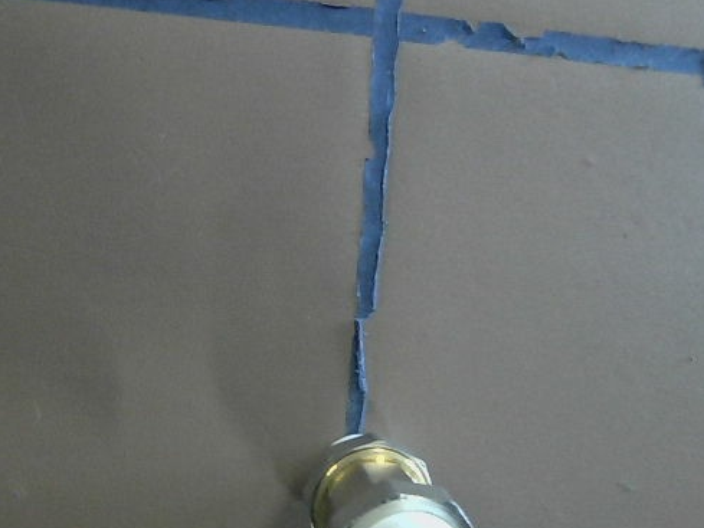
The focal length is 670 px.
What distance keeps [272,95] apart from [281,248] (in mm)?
54

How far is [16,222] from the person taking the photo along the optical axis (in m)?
0.229

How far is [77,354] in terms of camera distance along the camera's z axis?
23.1cm

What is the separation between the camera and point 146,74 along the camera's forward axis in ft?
0.771

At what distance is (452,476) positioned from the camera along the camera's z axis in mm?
248

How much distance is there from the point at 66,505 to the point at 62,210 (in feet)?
0.334

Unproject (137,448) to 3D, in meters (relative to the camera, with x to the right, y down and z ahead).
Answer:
(-0.075, 0.065, 0.233)

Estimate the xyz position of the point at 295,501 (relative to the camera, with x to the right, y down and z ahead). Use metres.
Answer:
(-0.020, 0.086, 0.240)

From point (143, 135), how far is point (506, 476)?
181mm

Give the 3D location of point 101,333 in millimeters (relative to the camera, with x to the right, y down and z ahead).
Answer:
(-86, 24, 232)

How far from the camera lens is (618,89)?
0.256 metres

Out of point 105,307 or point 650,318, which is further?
point 650,318

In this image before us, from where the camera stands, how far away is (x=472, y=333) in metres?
0.249

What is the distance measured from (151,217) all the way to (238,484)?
9.9cm

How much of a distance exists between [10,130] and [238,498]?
149mm

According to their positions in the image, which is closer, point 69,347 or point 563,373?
point 69,347

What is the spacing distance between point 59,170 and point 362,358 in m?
0.123

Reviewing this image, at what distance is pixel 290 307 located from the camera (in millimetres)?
240

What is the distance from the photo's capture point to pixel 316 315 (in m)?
0.241

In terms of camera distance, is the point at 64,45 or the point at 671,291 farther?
the point at 671,291

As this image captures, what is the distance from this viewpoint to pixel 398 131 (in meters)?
0.246
